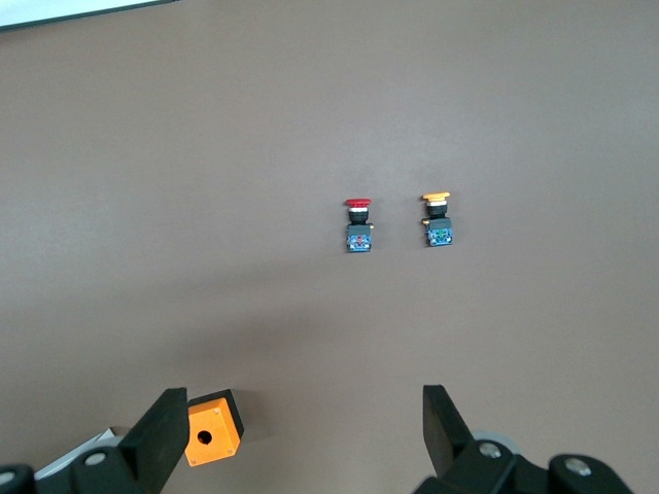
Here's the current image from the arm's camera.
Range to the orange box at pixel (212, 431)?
57.9 cm
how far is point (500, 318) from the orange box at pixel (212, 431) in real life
46.8 cm
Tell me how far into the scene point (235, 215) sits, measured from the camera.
61.0 cm
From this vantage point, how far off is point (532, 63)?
58.1 cm
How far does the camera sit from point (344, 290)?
61.9 cm
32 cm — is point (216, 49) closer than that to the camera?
Nope
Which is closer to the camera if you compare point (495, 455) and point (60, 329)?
Point (495, 455)
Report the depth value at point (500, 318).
61.9 cm
